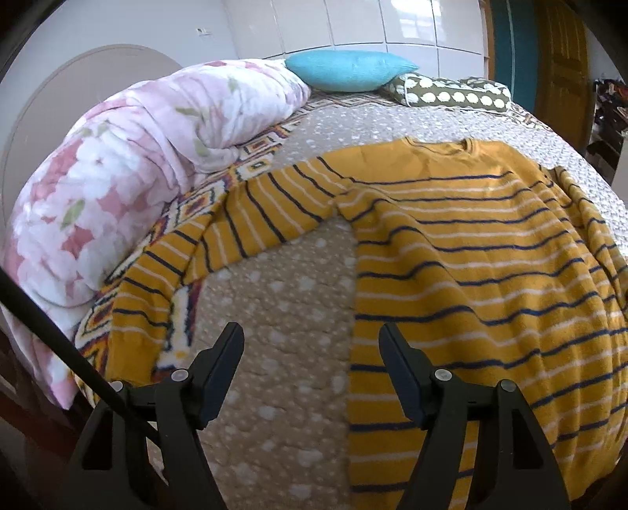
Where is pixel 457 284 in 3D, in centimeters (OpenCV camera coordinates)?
(10.9, 1.6, 15.9)

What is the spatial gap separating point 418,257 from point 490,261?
86mm

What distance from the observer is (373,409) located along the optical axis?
130 millimetres

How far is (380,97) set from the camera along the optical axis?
689 millimetres

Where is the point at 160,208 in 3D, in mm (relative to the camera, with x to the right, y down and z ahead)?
(-286, -102, 382)

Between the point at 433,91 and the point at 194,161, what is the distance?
26.10 inches

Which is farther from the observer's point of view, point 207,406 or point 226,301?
point 226,301

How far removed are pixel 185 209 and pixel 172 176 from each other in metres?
0.07

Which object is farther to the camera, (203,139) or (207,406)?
(203,139)

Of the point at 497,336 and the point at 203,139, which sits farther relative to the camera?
the point at 203,139

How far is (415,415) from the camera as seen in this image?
0.06 metres

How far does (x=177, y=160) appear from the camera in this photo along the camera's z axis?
13.97 inches

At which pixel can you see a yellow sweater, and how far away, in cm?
[471,255], 19.6 cm

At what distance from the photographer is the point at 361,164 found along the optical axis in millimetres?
334

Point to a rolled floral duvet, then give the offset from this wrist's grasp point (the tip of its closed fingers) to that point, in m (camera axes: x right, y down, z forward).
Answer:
(118, 177), offset (-0.298, -0.167, 0.133)

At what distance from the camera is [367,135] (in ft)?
1.41

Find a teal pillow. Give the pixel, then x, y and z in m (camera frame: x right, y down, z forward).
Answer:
[345,71], at (0.101, -0.582, 0.556)

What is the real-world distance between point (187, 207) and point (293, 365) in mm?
341

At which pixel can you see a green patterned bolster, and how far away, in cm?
(451, 92), 49.8 cm

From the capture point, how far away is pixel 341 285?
0.21m

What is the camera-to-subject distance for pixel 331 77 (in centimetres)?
57.9
